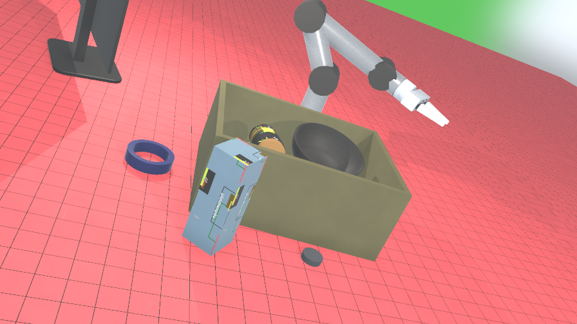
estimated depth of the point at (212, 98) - 5.0 ft.
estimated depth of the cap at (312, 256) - 3.3 ft.
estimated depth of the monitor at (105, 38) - 3.9 ft.
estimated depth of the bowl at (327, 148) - 4.0 ft.
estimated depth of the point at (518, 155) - 7.5 ft.
